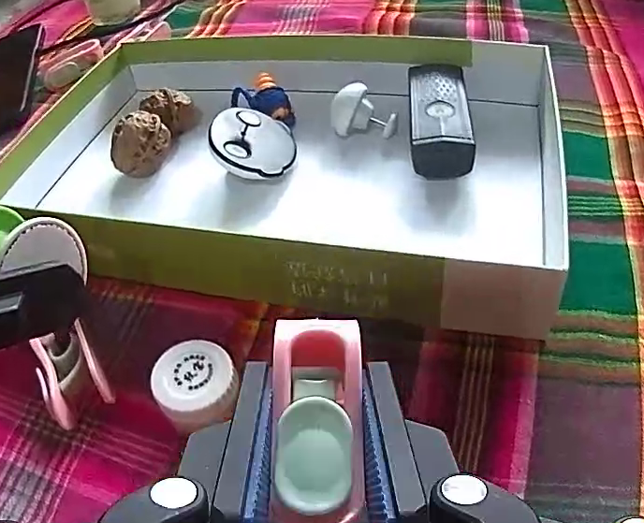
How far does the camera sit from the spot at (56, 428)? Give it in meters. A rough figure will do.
0.18

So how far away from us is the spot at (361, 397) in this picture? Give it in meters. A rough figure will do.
0.11

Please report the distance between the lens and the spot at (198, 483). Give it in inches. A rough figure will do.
3

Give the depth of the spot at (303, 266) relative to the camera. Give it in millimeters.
185

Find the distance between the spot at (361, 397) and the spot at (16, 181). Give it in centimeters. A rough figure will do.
22

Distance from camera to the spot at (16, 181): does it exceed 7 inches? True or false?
True.

